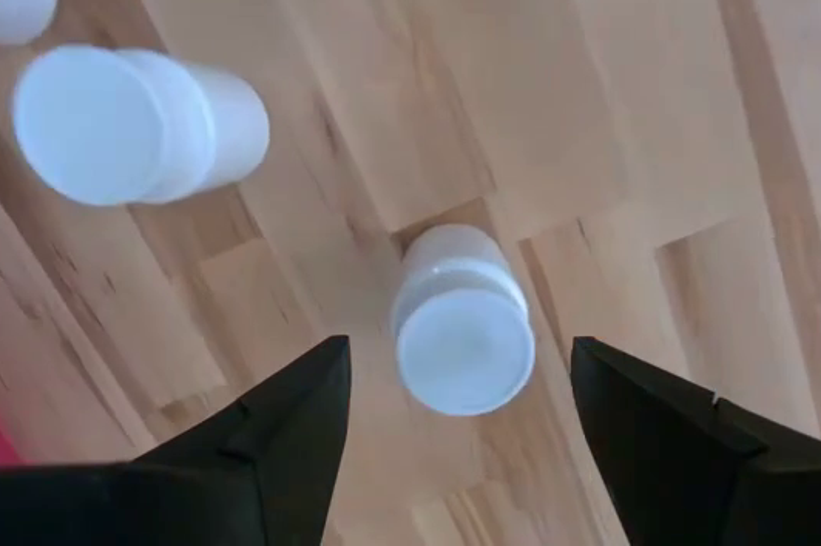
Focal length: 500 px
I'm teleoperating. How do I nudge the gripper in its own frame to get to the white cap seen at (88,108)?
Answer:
3.3 inches to the left; 2.0 inches up; 0.8 inches forward
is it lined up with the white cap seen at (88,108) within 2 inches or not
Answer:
no
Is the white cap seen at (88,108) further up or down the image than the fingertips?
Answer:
up
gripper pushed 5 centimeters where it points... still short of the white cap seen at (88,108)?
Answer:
no
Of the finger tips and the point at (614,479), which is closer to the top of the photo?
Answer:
the finger tips
